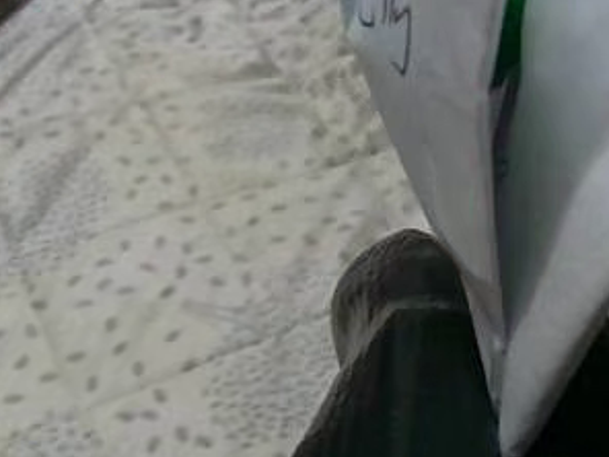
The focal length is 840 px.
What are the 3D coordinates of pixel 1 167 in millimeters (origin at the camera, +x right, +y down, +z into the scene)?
(-169, -34, 497)

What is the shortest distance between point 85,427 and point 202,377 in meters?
0.06

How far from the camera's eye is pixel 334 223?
1.560 ft

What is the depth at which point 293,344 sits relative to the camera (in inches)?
16.64

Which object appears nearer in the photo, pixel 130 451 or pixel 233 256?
pixel 130 451

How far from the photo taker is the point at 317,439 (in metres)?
0.06

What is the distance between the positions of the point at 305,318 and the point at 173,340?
0.07 meters

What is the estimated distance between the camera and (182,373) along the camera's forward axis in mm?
411

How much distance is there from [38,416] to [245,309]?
0.11 meters

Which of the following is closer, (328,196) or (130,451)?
(130,451)

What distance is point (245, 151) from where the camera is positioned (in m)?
0.51

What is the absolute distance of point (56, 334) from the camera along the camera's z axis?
42.5 centimetres

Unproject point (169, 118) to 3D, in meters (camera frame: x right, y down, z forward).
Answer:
(-0.081, -0.067, 0.529)

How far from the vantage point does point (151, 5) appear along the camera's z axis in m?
0.60

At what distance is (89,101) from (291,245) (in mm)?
168

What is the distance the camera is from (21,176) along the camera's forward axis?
49.4cm

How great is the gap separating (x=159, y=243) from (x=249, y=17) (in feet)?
0.69

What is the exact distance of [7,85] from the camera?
1.784ft

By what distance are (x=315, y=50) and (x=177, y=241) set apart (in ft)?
0.61

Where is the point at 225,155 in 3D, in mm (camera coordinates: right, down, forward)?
(-46, -43, 509)
